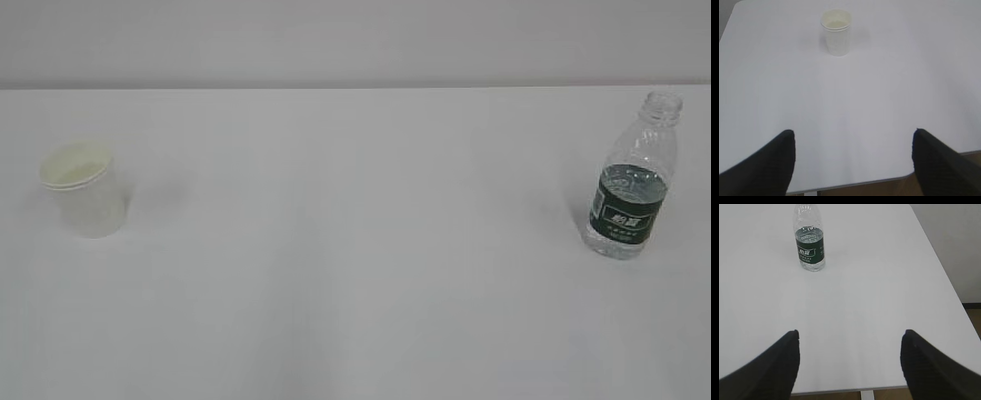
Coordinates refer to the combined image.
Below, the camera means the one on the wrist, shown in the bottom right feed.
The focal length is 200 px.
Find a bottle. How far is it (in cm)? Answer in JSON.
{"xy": [810, 238], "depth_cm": 40.4}
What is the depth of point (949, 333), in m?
0.390
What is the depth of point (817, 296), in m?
0.424
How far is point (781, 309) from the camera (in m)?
0.396
